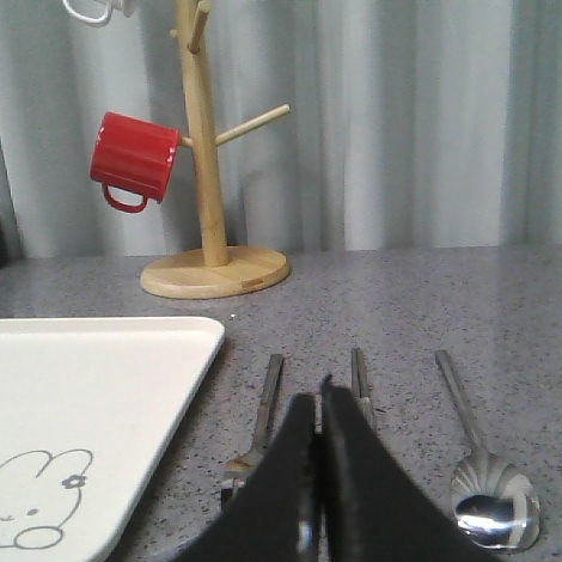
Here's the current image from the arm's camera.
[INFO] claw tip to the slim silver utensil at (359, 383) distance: 262 mm
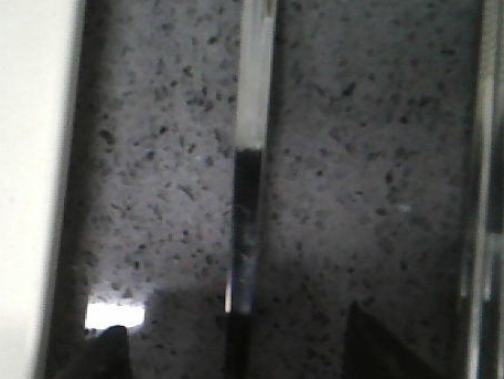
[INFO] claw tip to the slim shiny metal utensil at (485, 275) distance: 61 mm
